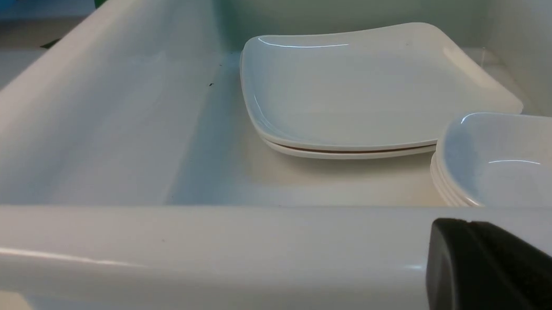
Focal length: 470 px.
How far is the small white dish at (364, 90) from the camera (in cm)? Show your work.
Physical size ~ 23.9 cm
Opposite edges: (244, 100), (492, 78)
Size in pixels = sqrt((492 - 244)**2 + (100 - 78)**2) = 249 px
Distance = focal length * physical size / size in pixels = 470 * 23.9 / 249 = 45.1 cm
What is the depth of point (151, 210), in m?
0.15
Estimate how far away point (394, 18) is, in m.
0.59
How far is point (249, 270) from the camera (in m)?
0.13
